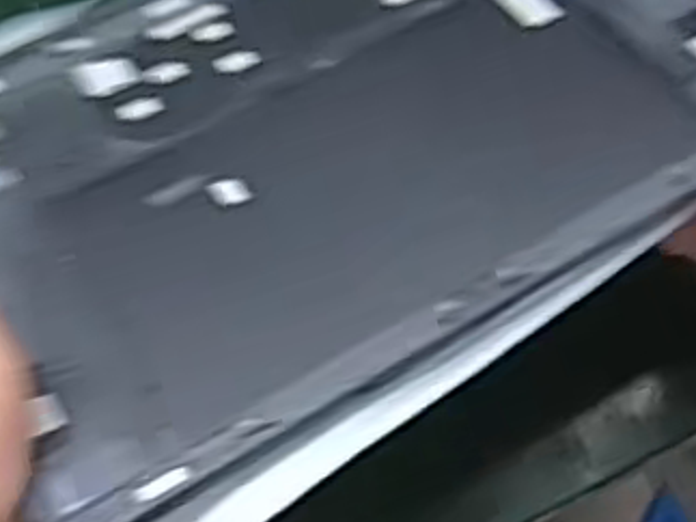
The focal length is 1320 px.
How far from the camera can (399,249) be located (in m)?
0.370

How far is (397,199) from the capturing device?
1.249ft

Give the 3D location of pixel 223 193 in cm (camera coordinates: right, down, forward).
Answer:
(-3.7, -2.0, 38.7)

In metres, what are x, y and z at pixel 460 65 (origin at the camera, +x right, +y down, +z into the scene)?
(0.035, -0.061, 0.411)

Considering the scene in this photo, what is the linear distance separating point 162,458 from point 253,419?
0.080ft

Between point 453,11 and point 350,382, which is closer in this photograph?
point 350,382

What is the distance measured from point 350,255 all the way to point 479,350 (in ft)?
0.150

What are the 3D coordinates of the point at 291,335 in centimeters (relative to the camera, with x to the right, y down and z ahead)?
(-1.5, 2.0, 35.7)

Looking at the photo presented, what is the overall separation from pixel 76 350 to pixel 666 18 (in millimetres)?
208

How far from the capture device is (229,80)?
0.414 meters

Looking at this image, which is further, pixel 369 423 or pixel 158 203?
pixel 158 203

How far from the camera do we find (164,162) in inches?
15.61

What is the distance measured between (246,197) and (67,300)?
0.059m

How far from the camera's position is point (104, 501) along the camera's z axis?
332 millimetres

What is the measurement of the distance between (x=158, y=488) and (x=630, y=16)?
0.207m

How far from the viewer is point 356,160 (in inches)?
15.38

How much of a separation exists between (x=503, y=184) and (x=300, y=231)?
60 mm

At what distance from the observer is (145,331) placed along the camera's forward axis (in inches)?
14.20

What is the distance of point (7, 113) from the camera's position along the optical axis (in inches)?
16.18

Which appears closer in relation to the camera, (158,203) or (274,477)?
(274,477)

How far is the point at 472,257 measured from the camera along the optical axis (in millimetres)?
365
